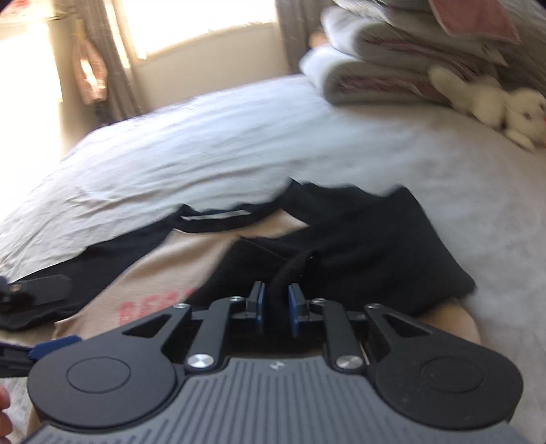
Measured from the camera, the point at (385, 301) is 0.165 m away.
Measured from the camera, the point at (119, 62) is 1.694 m away.
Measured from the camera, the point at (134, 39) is 1.696 m away.
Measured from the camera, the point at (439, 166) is 0.303 m away.
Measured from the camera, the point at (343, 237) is 0.223 m away.
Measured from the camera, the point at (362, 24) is 0.459 m away.
